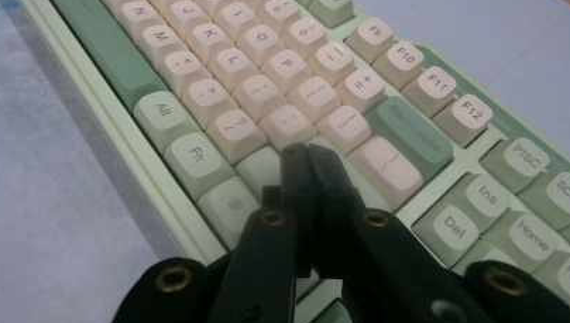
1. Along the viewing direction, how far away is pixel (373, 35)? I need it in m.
0.145 m
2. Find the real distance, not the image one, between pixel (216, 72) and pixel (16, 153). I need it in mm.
91 mm
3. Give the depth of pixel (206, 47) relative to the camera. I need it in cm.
13.4 cm
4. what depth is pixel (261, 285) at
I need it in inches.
2.1 in
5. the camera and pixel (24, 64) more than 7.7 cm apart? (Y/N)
Y
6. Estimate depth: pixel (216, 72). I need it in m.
0.131 m
